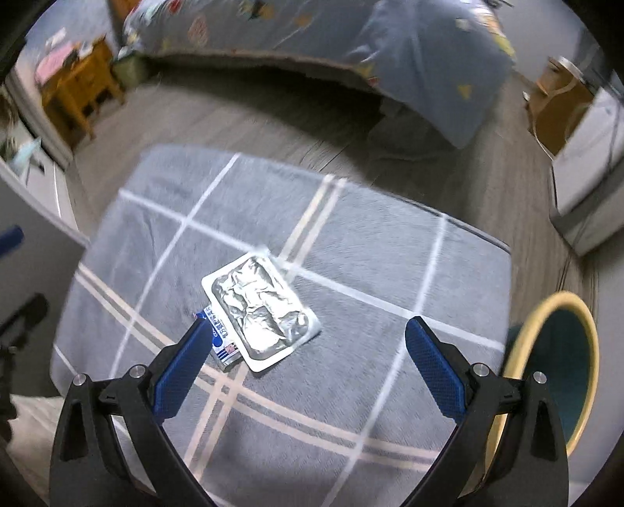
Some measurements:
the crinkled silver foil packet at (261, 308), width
6.8 cm.
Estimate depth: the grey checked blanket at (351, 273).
21.1 cm.
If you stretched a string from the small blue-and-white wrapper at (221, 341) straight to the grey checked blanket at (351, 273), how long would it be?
12.7 cm.
